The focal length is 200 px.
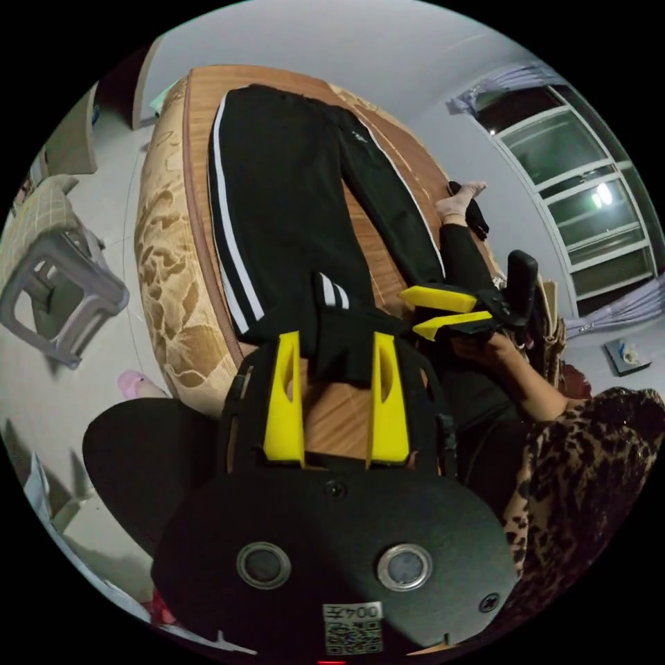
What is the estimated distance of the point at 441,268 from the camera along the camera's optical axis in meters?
0.571

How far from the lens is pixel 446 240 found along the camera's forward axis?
24.69 inches

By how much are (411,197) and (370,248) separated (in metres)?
0.393

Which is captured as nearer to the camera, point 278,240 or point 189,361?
point 189,361

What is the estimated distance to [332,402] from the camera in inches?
11.57

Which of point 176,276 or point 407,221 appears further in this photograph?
point 407,221

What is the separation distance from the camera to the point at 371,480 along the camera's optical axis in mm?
48

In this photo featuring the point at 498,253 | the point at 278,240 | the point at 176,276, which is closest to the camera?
the point at 176,276

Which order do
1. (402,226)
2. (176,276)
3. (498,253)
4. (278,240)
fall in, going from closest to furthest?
1. (176,276)
2. (278,240)
3. (402,226)
4. (498,253)

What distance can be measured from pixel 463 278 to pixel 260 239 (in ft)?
1.911

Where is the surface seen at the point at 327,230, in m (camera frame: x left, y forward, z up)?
(0.015, 0.335, 0.202)

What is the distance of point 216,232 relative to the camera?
225 millimetres

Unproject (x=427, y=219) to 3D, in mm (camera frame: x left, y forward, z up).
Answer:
(-351, 620, 452)

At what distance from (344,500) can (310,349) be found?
242 millimetres

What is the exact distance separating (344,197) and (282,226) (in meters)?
0.193

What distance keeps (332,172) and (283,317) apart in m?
0.375

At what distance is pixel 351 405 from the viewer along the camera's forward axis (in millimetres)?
311

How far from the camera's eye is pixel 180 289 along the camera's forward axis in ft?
0.683

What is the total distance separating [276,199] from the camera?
284 millimetres

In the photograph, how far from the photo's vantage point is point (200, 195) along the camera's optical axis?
0.725ft

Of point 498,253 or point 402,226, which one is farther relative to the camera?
point 498,253

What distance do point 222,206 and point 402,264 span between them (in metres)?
0.400

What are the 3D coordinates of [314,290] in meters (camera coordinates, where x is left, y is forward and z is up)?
(0.032, 0.304, 0.076)
